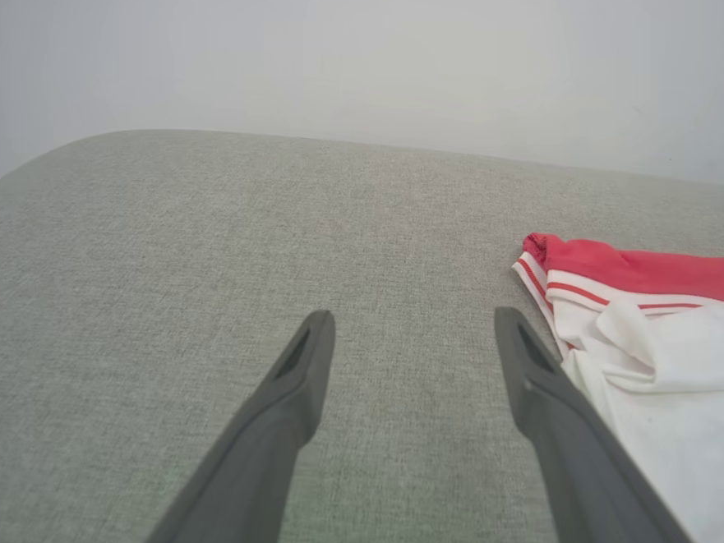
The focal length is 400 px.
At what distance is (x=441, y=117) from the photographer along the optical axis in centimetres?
56.5

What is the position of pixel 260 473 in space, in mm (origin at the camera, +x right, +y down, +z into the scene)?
(-15, 31, 65)

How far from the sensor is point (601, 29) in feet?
1.528

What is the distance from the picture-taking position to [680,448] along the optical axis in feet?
0.453

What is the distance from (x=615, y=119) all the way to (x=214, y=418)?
0.625 meters

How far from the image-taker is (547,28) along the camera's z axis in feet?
1.558

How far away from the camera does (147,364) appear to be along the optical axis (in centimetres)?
19.9

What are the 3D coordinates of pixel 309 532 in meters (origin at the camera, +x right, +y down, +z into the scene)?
(-0.018, 0.091, 0.146)

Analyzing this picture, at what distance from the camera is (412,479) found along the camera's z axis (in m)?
0.155

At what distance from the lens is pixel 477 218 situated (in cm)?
27.7

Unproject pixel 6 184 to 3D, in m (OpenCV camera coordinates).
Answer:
(-0.285, -0.070, 0.350)

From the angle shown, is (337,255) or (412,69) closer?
(337,255)

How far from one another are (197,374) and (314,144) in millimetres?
265

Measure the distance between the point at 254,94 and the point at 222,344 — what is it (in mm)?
479

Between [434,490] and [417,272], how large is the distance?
0.116 m

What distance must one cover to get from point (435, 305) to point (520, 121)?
1.497ft

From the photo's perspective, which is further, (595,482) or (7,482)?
(7,482)

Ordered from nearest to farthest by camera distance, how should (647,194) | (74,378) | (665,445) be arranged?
(665,445) < (74,378) < (647,194)

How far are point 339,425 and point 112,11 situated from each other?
611mm

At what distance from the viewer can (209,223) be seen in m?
0.283

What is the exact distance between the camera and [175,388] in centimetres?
18.9

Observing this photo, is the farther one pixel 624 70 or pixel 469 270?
pixel 624 70

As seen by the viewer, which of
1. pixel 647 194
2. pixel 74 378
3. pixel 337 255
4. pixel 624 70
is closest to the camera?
pixel 74 378
